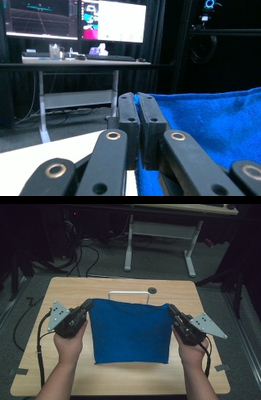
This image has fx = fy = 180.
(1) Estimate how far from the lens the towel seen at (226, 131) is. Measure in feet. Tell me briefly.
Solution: I'd say 0.6 feet.
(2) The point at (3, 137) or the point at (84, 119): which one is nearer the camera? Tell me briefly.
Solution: I'd say the point at (3, 137).
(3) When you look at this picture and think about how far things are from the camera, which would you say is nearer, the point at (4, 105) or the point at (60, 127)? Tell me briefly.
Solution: The point at (4, 105), it seems.
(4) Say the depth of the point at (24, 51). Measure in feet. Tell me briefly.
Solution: The camera is 5.4 feet from the point at (24, 51).
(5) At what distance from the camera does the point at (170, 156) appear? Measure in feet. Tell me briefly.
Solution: Around 0.2 feet.
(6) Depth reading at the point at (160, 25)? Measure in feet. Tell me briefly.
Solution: Close to 7.8 feet.
